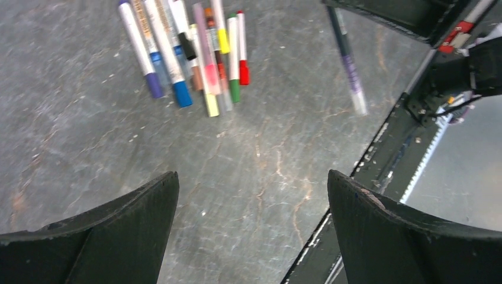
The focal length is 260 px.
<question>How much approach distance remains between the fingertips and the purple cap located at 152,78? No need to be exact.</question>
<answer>Something like 18 centimetres.</answer>
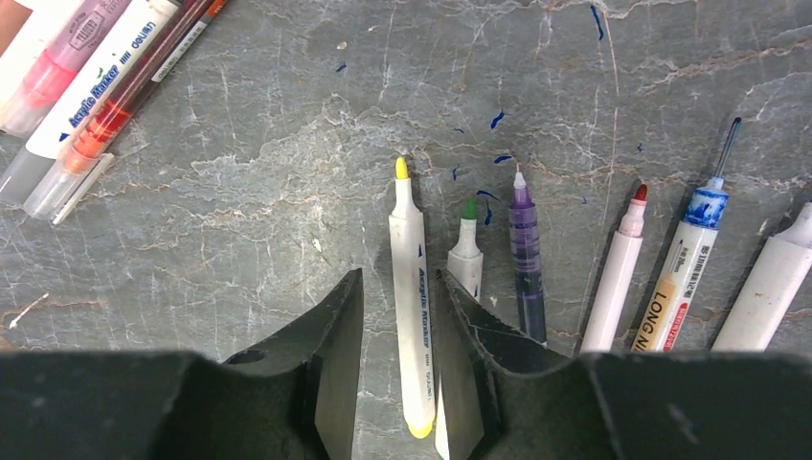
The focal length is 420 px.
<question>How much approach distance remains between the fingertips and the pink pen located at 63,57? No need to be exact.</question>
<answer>Something like 7 centimetres.</answer>
